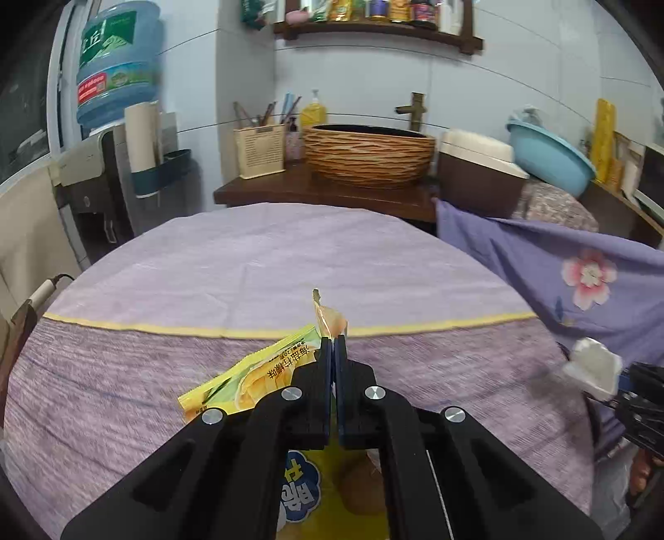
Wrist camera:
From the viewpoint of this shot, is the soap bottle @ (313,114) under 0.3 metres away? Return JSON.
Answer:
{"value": false}
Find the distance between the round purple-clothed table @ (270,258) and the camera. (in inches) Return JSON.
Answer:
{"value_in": 13.6}
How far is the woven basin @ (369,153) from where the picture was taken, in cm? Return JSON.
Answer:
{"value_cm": 52.3}
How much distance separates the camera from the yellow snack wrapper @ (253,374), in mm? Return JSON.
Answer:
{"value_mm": 134}
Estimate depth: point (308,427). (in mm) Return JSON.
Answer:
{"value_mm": 64}
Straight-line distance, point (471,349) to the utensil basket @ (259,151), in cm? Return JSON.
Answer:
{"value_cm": 71.4}
